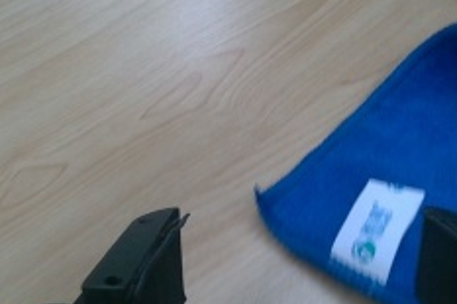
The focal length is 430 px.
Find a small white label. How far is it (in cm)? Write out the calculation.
Pixel: (385, 206)
Edges: (349, 213), (401, 236)
Apparent span = √((401 - 349)² + (236 - 213)²) = 57 px
True span ≈ 2.0 cm
Distance = focal length × true span / apparent span = 430 × 2.0 / 57 = 15.1 cm
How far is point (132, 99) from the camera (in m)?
0.194
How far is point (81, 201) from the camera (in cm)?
16.7
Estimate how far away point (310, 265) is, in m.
0.151
